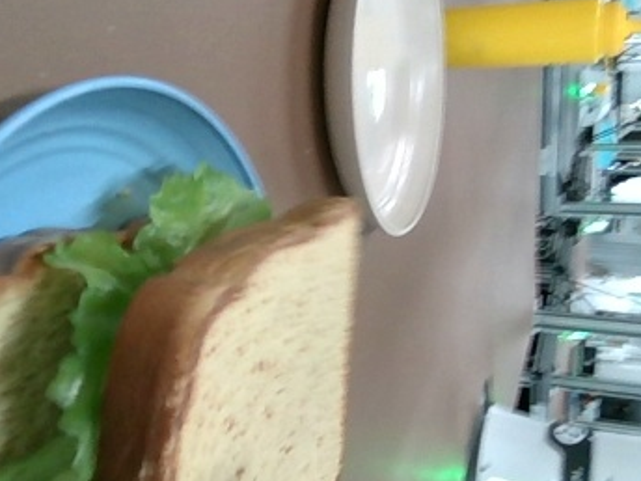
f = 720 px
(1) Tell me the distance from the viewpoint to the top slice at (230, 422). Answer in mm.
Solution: 182
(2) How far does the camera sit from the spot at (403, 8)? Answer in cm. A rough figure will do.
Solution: 50
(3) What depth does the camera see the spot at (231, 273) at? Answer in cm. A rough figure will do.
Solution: 19
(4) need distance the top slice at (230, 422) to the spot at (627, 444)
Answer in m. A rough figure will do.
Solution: 0.90
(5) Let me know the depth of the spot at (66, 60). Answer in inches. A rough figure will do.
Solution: 9
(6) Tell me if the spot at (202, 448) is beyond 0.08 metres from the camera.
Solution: yes
